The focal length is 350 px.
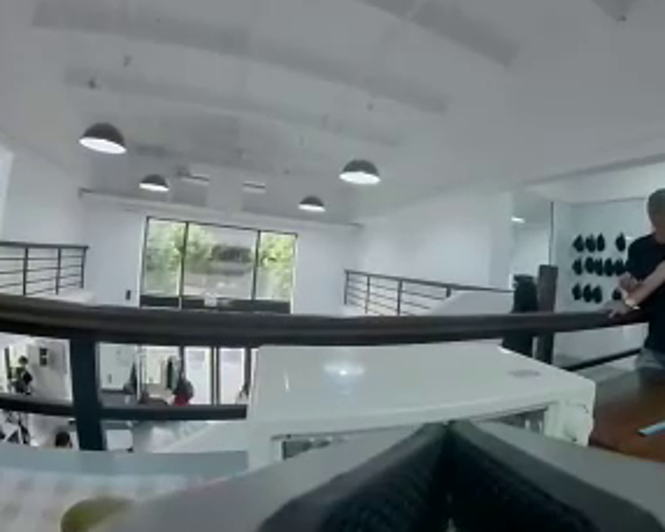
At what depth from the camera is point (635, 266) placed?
133.6cm

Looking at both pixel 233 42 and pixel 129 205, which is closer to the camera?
pixel 233 42

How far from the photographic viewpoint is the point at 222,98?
4.87m

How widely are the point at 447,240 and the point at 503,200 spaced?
3.510ft

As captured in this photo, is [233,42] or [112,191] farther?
[112,191]

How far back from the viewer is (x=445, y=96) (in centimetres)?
423.3

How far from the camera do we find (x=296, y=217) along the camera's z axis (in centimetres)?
660.3

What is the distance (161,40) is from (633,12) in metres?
4.80

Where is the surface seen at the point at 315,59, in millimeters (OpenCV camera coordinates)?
(-317, -2497, 3968)

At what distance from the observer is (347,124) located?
523.6 centimetres

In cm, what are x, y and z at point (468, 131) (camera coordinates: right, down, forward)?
(167.1, -174.0, 403.1)

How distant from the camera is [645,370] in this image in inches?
47.68

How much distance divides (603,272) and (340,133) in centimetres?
438.4

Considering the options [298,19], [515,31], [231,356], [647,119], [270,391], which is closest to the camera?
[270,391]

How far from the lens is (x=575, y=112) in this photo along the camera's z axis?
8.244 ft

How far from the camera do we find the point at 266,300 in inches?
265.28

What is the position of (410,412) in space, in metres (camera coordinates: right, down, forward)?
(0.069, 0.142, 0.321)

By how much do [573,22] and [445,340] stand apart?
3.30m

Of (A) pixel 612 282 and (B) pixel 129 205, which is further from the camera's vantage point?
(B) pixel 129 205

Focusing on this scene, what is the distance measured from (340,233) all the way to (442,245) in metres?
2.46

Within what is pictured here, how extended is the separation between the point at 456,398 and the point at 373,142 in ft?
18.35

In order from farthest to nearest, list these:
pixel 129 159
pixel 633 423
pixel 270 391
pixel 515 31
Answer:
pixel 129 159 → pixel 515 31 → pixel 633 423 → pixel 270 391

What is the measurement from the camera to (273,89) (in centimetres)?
460.3
